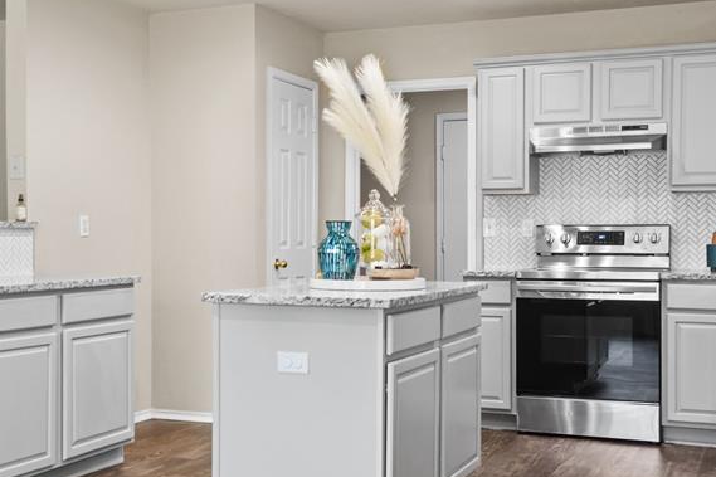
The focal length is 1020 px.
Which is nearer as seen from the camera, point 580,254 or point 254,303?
point 254,303

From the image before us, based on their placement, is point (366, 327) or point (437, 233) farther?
point (437, 233)

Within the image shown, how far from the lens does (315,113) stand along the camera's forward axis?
22.3ft

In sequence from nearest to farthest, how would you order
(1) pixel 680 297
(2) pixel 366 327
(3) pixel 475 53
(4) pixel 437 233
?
(2) pixel 366 327 < (1) pixel 680 297 < (3) pixel 475 53 < (4) pixel 437 233

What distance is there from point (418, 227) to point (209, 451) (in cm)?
425

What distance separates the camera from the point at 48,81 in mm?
5290

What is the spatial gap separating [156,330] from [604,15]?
3.32 m

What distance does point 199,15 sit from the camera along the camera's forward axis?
611 cm

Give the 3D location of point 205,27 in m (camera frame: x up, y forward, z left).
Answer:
(1.27, 6.10, 0.91)

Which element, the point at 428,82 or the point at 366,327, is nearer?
the point at 366,327

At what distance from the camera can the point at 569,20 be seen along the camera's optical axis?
6.37 metres

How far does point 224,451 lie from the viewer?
3505mm

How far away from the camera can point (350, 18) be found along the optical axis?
6.49 meters

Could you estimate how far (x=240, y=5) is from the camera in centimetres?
601

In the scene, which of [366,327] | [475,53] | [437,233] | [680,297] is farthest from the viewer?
[437,233]

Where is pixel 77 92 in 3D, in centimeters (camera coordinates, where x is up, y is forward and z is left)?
(80, 553, 154)

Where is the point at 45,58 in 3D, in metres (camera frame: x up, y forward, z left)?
(0.94, 5.27, 1.64)

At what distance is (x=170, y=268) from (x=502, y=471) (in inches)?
95.2

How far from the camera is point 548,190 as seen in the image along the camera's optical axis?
642 centimetres

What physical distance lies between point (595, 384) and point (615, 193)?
49.4 inches

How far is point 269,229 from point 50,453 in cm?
228

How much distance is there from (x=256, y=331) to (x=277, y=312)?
105 millimetres

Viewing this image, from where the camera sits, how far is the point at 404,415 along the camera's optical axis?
3463 millimetres
